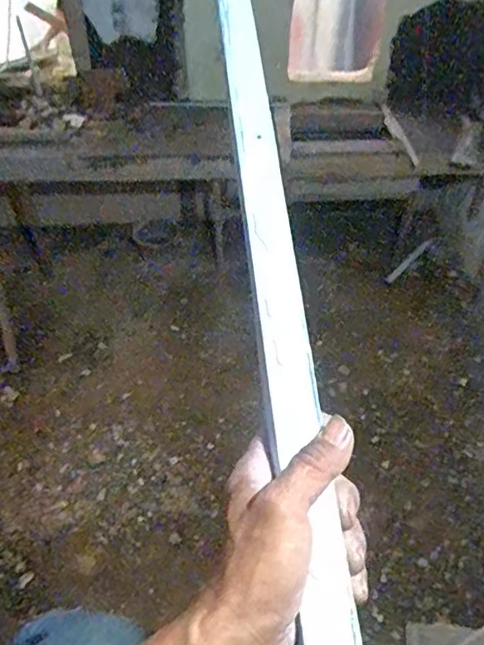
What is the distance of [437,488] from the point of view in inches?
94.96

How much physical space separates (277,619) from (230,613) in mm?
23

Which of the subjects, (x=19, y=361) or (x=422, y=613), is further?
(x=422, y=613)

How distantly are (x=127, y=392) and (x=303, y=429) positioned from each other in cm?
17.5

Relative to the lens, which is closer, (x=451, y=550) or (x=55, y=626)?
(x=55, y=626)

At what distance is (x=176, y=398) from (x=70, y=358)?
110mm

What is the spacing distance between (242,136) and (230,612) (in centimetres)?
32.8

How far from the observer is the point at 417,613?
2.083m

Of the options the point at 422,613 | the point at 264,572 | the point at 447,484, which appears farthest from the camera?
the point at 447,484

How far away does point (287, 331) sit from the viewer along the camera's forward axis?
0.348 m

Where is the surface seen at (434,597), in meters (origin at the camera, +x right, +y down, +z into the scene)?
(0.748, 1.067, 2.090)

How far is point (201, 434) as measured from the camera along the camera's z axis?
48.6 cm

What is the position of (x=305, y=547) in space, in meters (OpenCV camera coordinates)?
(0.032, 0.114, 0.275)

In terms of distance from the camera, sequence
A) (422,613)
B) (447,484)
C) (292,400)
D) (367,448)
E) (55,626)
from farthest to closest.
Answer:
(367,448) > (447,484) > (422,613) > (55,626) > (292,400)

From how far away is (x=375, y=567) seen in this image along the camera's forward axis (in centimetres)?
222.3

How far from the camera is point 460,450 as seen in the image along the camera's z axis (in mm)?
2598

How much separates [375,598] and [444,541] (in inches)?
14.52

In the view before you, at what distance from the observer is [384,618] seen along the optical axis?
2.117 m

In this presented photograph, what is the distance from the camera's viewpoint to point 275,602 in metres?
0.267

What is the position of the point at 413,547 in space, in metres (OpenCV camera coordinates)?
(0.718, 0.939, 2.252)

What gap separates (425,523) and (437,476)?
9.90 inches

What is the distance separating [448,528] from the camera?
7.417ft

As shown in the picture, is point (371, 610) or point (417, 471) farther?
point (417, 471)
